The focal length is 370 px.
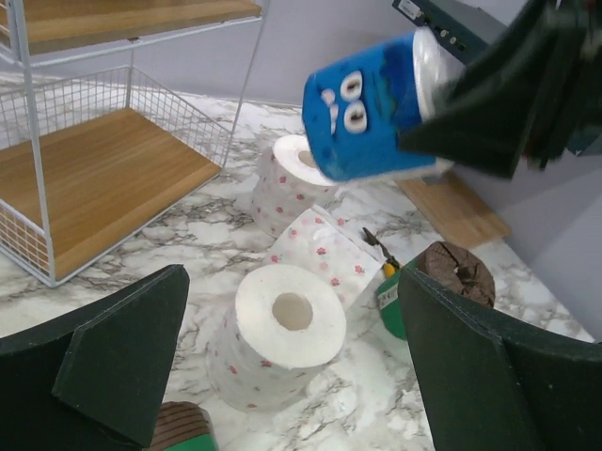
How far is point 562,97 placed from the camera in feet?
0.644

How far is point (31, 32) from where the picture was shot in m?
0.230

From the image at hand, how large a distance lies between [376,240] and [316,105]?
35.9 cm

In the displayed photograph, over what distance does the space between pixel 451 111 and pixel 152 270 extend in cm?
36.2

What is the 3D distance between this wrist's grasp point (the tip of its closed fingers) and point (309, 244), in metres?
0.279

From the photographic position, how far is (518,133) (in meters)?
0.226

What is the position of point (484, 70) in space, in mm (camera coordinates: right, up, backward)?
(124, 108, -248)

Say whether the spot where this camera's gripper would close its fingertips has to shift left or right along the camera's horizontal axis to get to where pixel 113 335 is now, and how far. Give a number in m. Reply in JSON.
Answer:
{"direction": "left", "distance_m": 0.042}

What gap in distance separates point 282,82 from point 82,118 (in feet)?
1.389

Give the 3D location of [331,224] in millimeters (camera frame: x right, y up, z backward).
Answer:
(34, 7, -453)

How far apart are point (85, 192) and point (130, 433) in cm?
43.3

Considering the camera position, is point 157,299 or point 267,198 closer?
point 157,299

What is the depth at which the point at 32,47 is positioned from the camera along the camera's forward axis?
0.225m

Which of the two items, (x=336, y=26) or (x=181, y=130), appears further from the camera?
(x=336, y=26)

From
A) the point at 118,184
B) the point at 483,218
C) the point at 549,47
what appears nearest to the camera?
the point at 549,47

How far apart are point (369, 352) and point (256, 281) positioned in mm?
220

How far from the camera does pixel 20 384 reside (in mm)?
63

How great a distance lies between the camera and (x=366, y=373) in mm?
456

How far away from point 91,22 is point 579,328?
895 millimetres

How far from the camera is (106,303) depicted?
3.94 inches

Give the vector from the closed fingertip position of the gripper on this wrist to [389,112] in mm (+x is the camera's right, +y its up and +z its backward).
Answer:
(69, 104, -117)

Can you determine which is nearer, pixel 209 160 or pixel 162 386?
pixel 162 386

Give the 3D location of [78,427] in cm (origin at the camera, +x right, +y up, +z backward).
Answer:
(-4.9, -4.3, -7.9)

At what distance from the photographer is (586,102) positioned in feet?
0.632

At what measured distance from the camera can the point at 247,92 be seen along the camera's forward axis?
0.801m

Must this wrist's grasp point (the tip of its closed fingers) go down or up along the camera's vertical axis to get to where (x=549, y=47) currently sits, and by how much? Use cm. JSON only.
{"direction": "up", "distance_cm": 11.1}

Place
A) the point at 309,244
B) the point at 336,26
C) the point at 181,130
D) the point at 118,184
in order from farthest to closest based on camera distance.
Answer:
1. the point at 336,26
2. the point at 181,130
3. the point at 118,184
4. the point at 309,244
